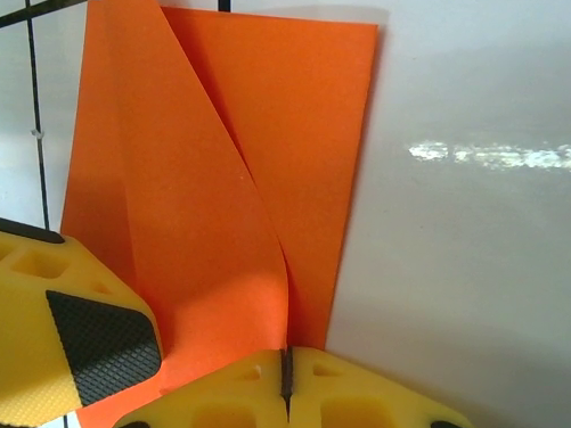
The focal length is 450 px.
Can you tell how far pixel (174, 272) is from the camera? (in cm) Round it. Its depth is about 11 cm.
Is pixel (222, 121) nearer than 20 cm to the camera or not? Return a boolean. true
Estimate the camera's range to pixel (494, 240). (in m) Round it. About 0.07 m.
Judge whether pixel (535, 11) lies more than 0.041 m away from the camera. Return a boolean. true
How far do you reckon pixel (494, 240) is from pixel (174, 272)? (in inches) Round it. Approximately 3 in.
